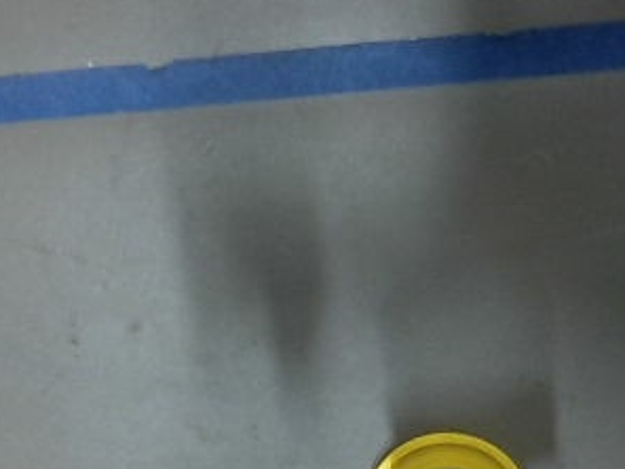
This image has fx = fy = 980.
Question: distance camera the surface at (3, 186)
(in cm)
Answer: Approx. 22.6 centimeters.

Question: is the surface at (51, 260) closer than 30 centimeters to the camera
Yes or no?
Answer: Yes.

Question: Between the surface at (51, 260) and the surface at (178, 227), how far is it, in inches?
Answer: Approx. 1.2 inches.

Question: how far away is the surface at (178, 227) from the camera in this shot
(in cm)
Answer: Approx. 22.4 centimeters.

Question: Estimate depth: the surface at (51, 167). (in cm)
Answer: Approx. 22.4 centimeters.

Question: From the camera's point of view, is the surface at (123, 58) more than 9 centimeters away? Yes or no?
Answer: Yes.

